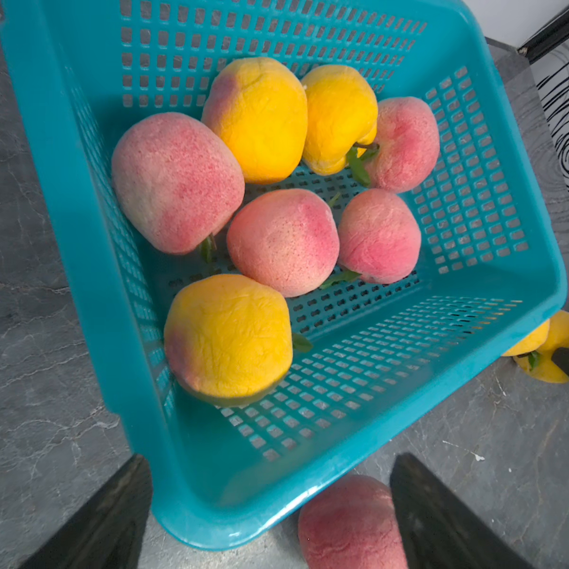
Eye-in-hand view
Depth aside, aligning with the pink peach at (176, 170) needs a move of 0.05 m to the left and 0.06 m up.
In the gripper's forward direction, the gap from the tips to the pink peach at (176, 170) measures 0.11 m.
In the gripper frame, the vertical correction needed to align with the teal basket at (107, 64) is 0.11 m up.
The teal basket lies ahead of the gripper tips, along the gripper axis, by 0.16 m.
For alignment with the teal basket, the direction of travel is left.
